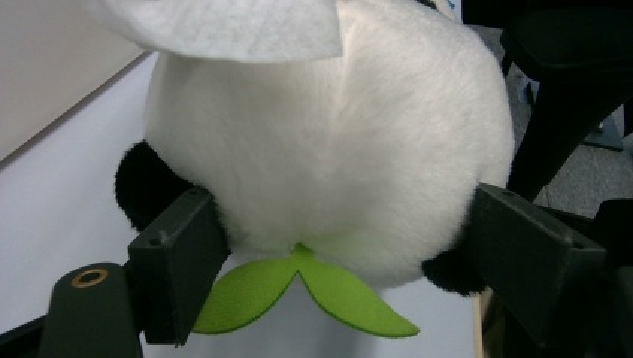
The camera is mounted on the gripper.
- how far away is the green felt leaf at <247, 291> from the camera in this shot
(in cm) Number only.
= 8.4
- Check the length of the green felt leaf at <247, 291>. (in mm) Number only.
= 25
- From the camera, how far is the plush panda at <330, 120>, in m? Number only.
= 0.076
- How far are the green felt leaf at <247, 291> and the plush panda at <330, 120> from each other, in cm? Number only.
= 4.9
